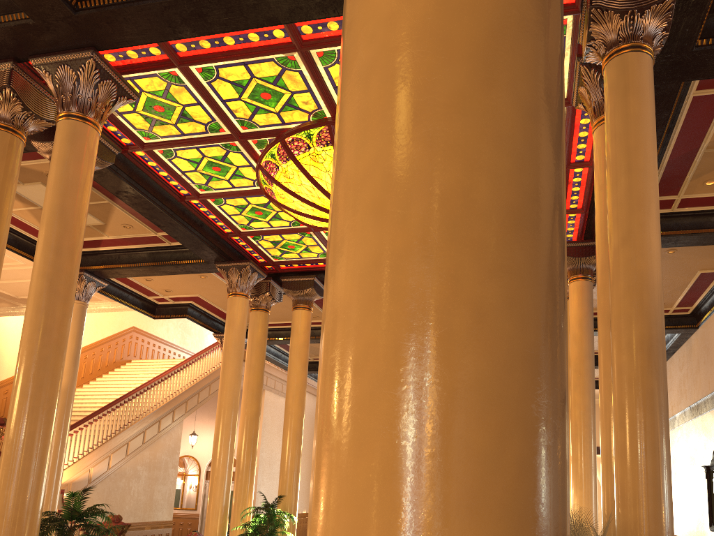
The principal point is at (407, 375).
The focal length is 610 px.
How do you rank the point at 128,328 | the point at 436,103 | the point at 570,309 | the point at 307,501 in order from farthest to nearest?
the point at 307,501 > the point at 128,328 > the point at 570,309 > the point at 436,103

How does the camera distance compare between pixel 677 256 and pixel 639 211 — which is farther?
pixel 677 256

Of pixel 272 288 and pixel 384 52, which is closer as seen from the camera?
pixel 384 52

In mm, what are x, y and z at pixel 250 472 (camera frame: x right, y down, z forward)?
(-2631, 1665, 10444)

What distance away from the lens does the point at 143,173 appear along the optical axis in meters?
7.85

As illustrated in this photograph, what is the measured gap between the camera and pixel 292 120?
6.75 metres

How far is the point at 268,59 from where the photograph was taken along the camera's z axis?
581cm

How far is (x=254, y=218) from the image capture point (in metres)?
9.20

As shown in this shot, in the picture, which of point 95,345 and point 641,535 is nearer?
point 641,535

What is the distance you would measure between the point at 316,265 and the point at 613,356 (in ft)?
25.4

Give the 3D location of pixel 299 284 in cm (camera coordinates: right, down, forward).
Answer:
(-189, -162, 1074)

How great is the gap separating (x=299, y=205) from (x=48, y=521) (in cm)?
463

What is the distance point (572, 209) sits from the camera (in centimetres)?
861

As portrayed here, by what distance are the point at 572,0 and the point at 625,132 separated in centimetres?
158

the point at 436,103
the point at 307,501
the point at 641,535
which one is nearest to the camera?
the point at 436,103

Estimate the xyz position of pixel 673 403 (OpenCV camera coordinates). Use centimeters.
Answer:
(697, 70, 1568)

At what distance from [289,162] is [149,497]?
10.8 m

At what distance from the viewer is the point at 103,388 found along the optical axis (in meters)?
17.5

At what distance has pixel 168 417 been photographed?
1578 cm

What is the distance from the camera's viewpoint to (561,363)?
2.57 feet

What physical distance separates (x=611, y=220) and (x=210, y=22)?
144 inches

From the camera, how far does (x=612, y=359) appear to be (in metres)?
4.14

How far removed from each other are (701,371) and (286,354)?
11.1 m
